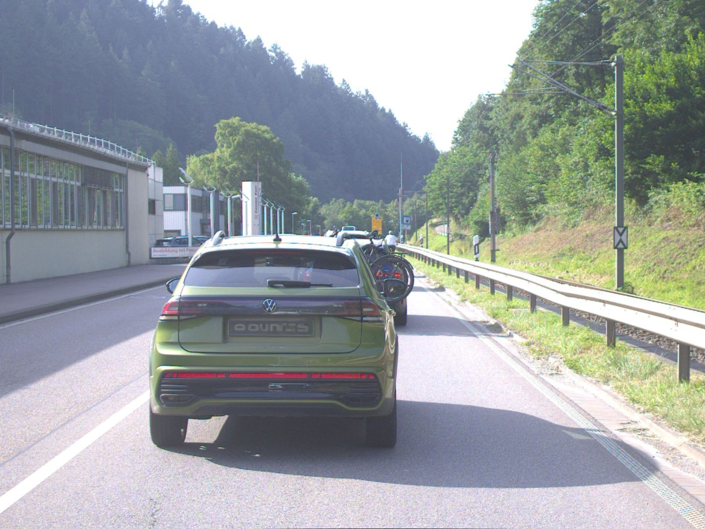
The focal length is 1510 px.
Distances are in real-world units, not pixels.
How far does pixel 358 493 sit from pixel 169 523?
4.74 feet

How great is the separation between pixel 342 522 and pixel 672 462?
306cm

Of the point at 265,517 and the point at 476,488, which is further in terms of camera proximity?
the point at 476,488

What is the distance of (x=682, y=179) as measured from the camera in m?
71.8

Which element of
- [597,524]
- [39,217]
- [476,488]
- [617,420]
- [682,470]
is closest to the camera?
[597,524]

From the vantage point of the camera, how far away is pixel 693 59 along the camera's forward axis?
73235 millimetres

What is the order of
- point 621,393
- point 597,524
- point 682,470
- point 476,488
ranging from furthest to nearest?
point 621,393
point 682,470
point 476,488
point 597,524

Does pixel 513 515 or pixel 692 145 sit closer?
pixel 513 515

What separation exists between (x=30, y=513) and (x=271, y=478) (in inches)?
68.3

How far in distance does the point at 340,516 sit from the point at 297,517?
250 millimetres

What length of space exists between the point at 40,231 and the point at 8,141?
4.82 meters

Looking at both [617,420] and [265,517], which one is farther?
[617,420]

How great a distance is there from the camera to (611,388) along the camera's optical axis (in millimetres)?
14476

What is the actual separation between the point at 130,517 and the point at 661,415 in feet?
17.7

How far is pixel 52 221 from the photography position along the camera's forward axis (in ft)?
144

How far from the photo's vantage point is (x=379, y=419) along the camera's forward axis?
960 cm

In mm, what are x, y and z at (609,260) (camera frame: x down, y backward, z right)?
(-165, -68627, 11692)

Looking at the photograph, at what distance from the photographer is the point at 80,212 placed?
47.4 metres

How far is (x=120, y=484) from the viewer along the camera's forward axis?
9.33 m

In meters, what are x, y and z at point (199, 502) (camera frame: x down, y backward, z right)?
(1.37, -8.78, -0.89)

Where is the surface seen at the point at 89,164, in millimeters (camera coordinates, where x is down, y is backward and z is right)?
(-3242, -49289, -8567)

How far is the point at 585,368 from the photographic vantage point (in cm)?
1646

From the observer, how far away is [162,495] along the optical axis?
29.8 feet
